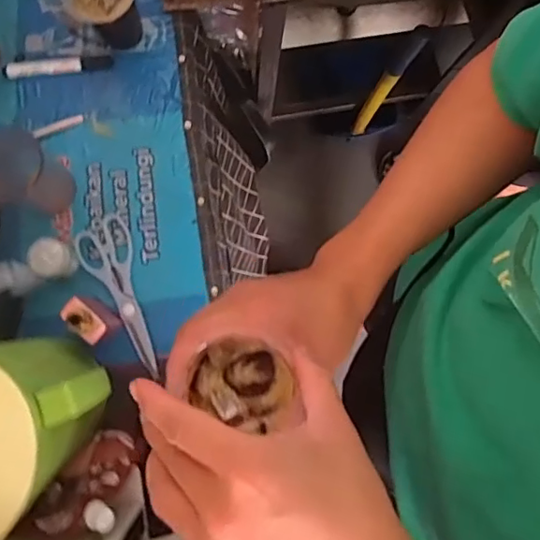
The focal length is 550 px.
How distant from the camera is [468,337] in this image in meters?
0.365

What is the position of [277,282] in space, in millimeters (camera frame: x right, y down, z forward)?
(5, 4, 380)

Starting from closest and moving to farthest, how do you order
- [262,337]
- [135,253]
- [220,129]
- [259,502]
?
[259,502]
[262,337]
[135,253]
[220,129]

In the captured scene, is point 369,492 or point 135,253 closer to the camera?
point 369,492

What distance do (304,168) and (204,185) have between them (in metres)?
0.771

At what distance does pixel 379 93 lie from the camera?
1.135m

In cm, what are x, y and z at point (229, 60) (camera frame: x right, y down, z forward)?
(-8.9, -47.3, 116.2)

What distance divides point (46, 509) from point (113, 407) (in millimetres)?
144

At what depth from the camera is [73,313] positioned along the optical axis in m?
0.596

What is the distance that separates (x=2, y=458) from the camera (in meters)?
0.449

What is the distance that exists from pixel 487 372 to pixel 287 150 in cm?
113.5

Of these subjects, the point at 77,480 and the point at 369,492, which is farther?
the point at 77,480

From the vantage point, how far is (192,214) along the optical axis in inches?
27.98

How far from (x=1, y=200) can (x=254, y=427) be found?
0.436m

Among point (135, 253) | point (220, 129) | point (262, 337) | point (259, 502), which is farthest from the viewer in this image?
point (220, 129)

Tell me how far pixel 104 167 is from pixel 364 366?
0.410m

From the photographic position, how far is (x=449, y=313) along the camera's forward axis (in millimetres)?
385

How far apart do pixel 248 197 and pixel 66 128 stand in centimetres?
39.5

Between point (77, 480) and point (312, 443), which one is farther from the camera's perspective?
point (77, 480)

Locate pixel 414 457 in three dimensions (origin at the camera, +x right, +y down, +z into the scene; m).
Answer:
(0.100, 0.123, 0.410)

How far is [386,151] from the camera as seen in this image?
1.463m

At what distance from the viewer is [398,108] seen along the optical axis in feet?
4.499

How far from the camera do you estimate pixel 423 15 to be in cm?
120.6
